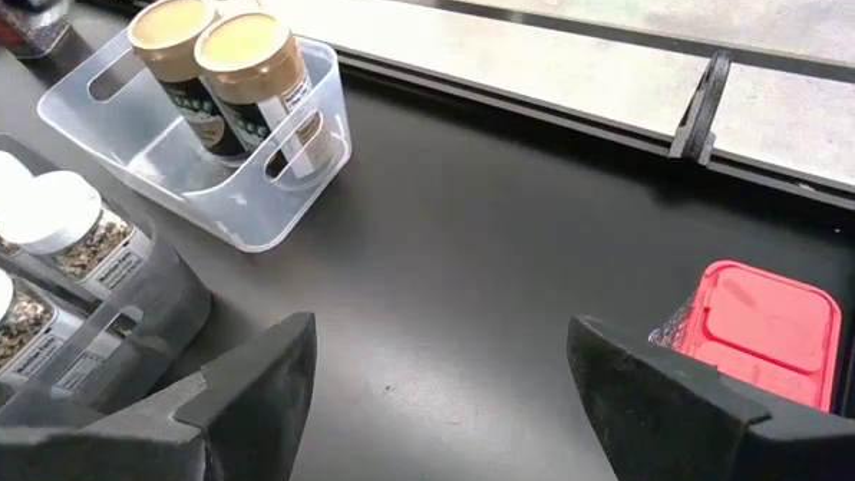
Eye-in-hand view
After trading the spots of the red lid and the white-topped spice jar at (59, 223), which way would the white-topped spice jar have moved in the picture, right or left? Answer: Right.
An arrow drawn on the photo from the red lid to the white-topped spice jar points which way horizontally, left or right? Answer: Left.
